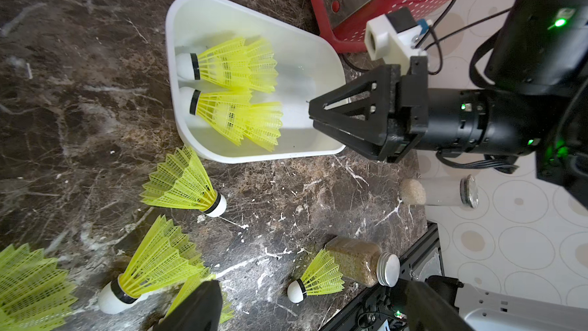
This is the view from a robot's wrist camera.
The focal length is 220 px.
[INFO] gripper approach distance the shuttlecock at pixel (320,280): 154 millimeters
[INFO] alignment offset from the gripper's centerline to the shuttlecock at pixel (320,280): Right: 13 millimeters and down: 197 millimeters
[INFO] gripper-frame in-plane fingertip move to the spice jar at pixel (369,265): Right: 83 millimeters and down: 177 millimeters
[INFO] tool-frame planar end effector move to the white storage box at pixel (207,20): Left: 115 millimeters and up: 112 millimeters
